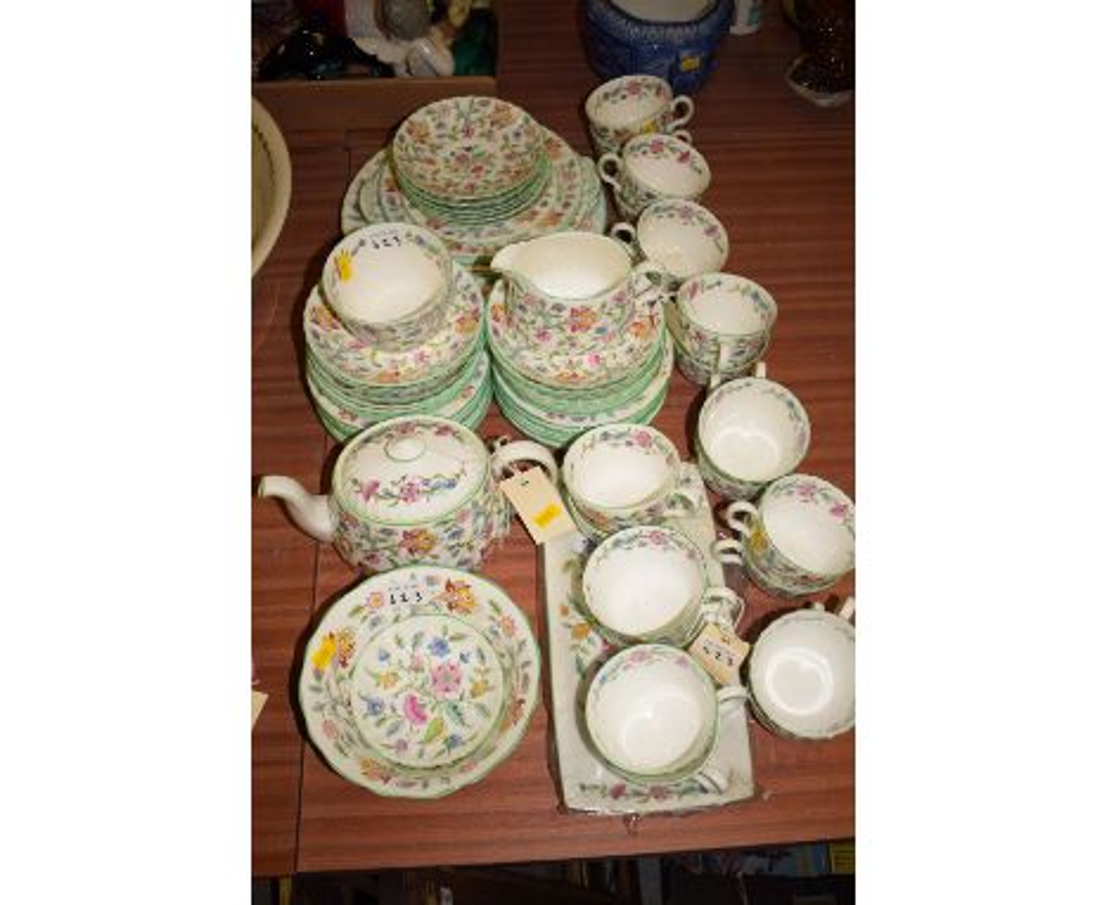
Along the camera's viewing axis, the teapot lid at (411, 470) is 1011 millimeters out.
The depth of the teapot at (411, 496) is 1007 millimeters.
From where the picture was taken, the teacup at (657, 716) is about 1019 millimeters away.
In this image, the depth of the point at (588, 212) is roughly 1249 millimeters.
